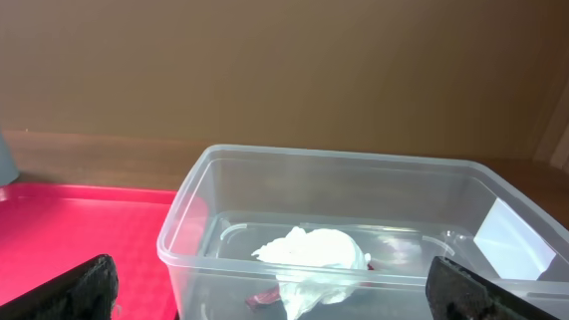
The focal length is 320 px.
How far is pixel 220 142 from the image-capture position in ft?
2.05

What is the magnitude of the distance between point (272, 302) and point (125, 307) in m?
0.14

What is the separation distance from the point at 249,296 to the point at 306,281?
5.0 centimetres

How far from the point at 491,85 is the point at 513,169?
0.16 meters

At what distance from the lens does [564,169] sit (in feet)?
1.94

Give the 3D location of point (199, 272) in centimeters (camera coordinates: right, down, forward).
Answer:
(-5.7, 7.5, 21.4)

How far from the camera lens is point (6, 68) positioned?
1.845 ft

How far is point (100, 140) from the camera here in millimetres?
592

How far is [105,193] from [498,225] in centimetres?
46.6

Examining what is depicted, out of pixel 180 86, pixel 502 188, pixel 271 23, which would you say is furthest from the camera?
pixel 180 86

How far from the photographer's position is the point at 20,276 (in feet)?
1.00

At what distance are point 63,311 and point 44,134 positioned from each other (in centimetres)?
68.0

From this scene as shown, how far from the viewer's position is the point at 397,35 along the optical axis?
0.54 metres

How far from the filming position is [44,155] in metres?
0.53

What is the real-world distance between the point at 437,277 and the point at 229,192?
1.033 feet

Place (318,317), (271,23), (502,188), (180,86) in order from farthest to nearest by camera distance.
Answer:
(180,86) → (271,23) → (502,188) → (318,317)

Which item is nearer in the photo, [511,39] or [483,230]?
[483,230]

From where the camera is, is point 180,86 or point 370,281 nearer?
point 370,281

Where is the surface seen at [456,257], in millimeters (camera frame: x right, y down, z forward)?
(196, 111, 377)

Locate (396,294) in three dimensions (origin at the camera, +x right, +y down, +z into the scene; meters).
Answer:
(0.077, 0.093, 0.228)

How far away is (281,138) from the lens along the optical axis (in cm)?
62.1

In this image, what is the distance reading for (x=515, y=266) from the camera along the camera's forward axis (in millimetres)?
311

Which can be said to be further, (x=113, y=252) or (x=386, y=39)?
(x=386, y=39)
